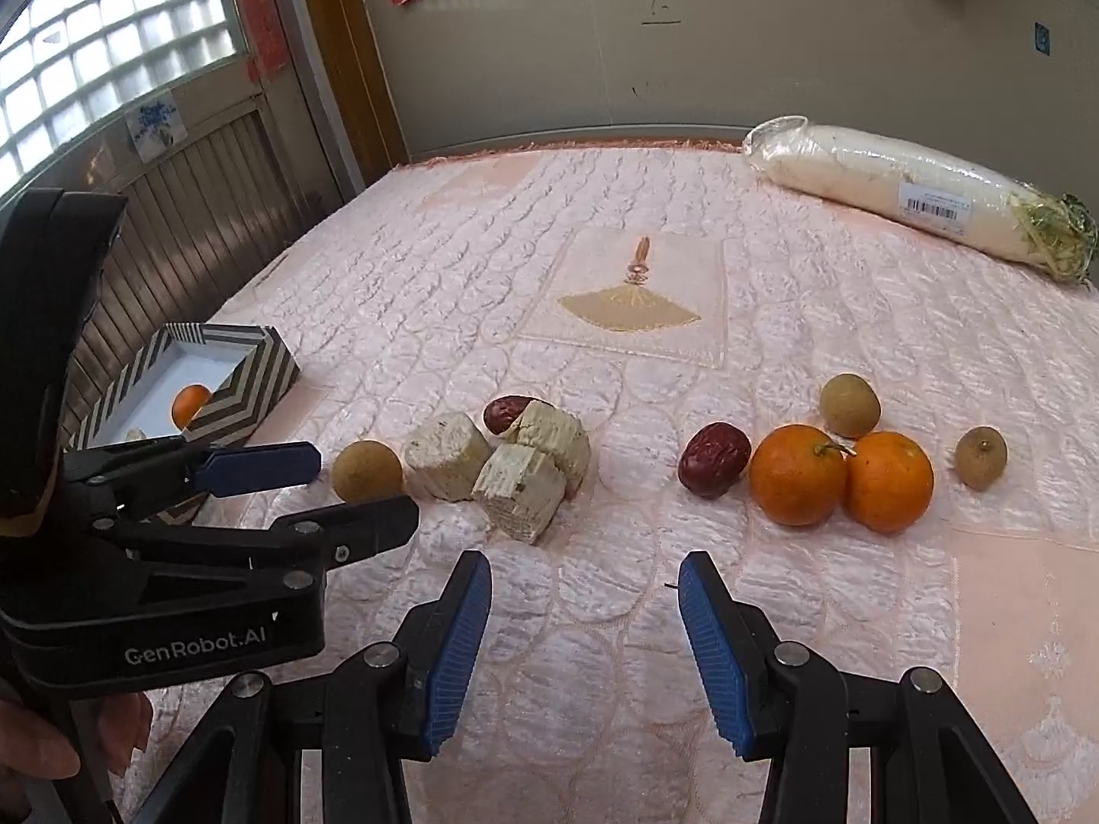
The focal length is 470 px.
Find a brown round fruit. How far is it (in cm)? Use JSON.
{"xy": [715, 456], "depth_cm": 15.3}
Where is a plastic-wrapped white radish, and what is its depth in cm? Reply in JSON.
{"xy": [910, 184], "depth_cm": 23.9}
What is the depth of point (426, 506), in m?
0.17
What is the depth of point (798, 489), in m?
0.13
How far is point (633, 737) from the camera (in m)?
0.11
